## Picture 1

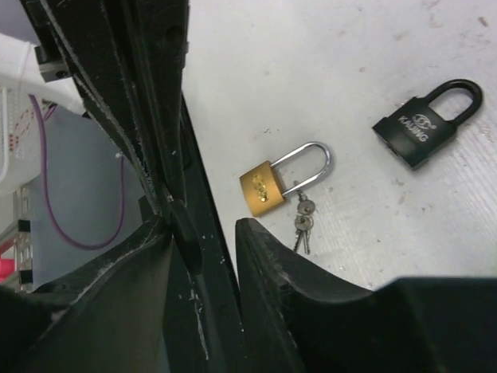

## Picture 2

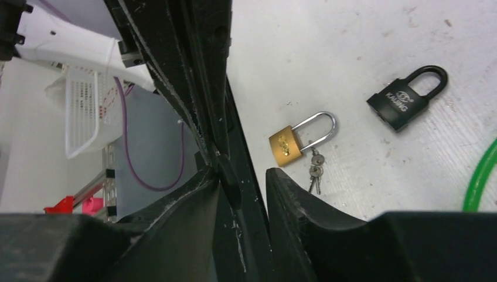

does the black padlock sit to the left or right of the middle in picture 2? Right.
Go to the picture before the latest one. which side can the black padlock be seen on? Right.
